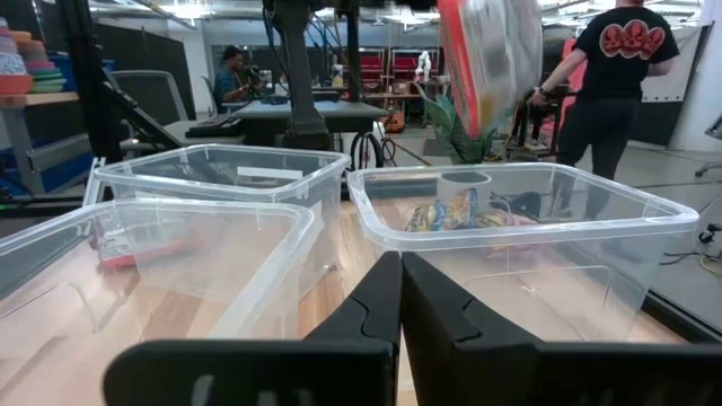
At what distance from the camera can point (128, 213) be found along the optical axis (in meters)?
0.368

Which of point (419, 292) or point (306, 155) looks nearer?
point (419, 292)

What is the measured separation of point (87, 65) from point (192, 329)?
50.8 cm

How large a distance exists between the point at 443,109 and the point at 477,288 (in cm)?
40.1

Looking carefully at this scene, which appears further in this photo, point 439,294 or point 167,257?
point 167,257

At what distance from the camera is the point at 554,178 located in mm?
418

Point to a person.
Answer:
(609, 84)

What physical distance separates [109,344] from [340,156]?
306 millimetres

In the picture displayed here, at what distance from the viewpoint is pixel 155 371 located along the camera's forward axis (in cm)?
3.4

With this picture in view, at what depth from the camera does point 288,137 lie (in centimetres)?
70.8

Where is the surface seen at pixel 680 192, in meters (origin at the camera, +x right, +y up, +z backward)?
(2.431, 0.096, -2.777)

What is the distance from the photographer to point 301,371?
3.4cm

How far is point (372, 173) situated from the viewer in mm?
386

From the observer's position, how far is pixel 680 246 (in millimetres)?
2127

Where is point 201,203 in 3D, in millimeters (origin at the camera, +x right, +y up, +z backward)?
(-142, 1, -318)

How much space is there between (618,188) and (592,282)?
0.107 metres

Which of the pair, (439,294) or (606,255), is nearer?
(439,294)

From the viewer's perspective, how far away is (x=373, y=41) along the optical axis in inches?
183.60
